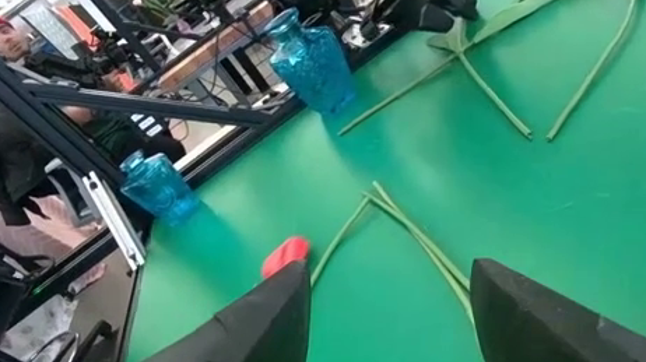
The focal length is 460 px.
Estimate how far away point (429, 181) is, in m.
0.37
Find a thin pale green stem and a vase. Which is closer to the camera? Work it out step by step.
Thin pale green stem: pixel (362, 206), depth ≈ 39.1 cm
Vase: pixel (311, 66), depth ≈ 54.0 cm
Compare the depths: 39.1 < 54.0
Closer to the camera: thin pale green stem
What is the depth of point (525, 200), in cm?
30.4
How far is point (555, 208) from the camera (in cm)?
28.5
